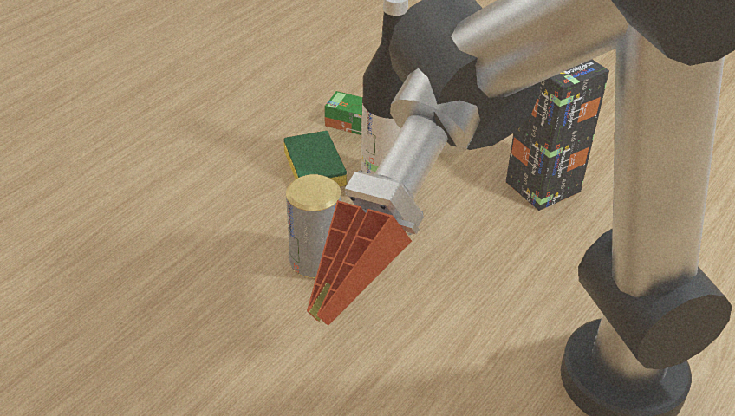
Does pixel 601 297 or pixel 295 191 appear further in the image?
pixel 295 191

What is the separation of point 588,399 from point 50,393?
0.590 m

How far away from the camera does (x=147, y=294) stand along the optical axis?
108.1 centimetres

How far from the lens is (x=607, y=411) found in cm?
93.1

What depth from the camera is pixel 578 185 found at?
1.229 metres

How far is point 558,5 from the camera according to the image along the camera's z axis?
670 mm

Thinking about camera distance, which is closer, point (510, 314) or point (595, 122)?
point (510, 314)

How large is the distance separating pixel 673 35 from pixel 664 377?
1.598ft

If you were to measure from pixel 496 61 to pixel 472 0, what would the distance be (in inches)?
5.08

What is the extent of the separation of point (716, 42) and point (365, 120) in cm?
58.4

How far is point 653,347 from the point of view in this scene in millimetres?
854

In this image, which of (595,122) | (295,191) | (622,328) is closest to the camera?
(622,328)

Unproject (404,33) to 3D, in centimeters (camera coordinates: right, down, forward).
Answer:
(3.5, -16.6, 82.9)

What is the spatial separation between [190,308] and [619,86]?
59.8 cm

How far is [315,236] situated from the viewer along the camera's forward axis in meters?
1.054

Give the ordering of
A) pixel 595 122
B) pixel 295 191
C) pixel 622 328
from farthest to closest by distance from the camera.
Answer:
1. pixel 595 122
2. pixel 295 191
3. pixel 622 328

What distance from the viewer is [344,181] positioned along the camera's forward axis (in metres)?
1.237

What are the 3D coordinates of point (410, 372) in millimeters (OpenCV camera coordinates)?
(49, 188, 998)

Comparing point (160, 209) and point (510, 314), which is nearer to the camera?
point (510, 314)

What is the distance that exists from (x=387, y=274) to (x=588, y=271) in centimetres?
29.1

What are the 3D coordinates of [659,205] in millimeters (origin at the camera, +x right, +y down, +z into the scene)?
(251, -2, 750)

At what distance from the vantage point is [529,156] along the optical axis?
3.893 feet

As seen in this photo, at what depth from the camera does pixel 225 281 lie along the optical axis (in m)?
1.100
